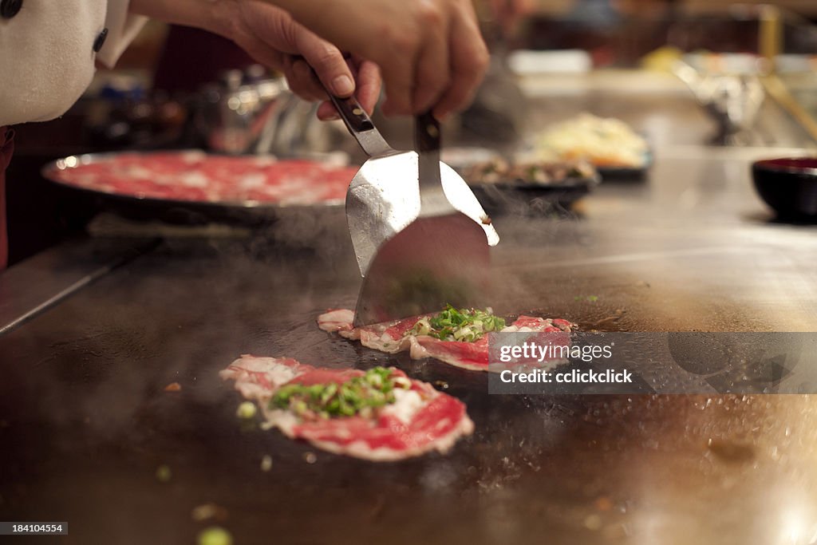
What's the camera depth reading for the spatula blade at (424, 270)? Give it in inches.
about 34 inches
